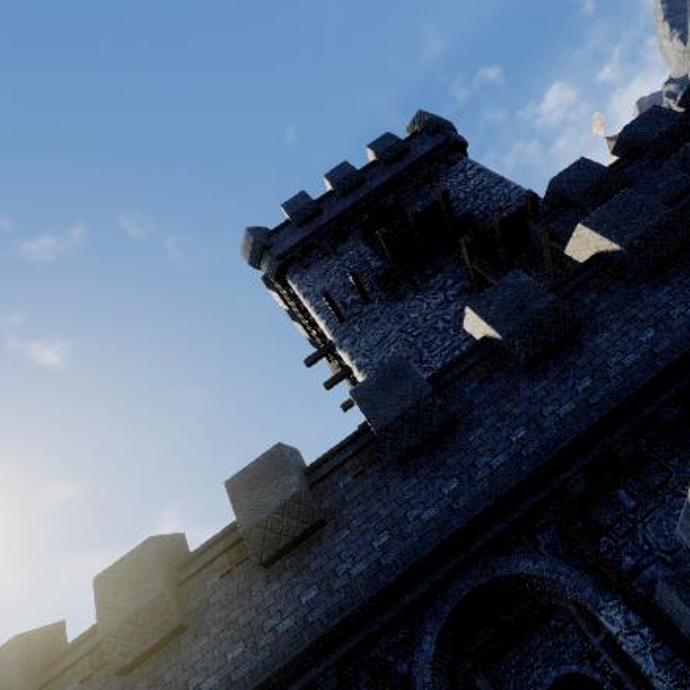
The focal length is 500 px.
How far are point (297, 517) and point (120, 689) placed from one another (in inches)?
163

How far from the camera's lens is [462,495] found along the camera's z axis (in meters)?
8.50

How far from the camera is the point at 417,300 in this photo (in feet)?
60.4

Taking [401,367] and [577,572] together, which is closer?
[577,572]

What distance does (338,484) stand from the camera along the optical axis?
31.4ft

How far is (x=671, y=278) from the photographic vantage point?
9.23 meters

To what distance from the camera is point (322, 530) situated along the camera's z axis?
918 cm

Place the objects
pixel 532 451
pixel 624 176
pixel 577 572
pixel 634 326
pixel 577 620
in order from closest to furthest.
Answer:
pixel 577 572 → pixel 532 451 → pixel 634 326 → pixel 624 176 → pixel 577 620

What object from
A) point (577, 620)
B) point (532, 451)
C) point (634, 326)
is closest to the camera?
point (532, 451)

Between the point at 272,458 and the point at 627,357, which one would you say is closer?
the point at 627,357

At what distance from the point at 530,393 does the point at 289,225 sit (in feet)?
55.8

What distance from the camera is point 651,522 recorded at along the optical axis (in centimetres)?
756

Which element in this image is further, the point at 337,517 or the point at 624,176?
the point at 624,176

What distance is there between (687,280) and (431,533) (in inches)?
263

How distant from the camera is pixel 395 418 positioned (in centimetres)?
932

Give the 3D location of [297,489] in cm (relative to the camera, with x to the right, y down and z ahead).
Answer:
(-83, 263, 928)

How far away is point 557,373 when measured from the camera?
29.8 feet

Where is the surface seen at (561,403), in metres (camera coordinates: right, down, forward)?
(3.87, 1.03, 8.72)

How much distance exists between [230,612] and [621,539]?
262 inches

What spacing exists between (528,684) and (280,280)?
811 inches

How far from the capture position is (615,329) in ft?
29.9

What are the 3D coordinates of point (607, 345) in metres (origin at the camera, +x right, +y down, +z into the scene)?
(4.87, 0.00, 9.01)

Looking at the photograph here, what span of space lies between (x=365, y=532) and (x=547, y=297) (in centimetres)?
553
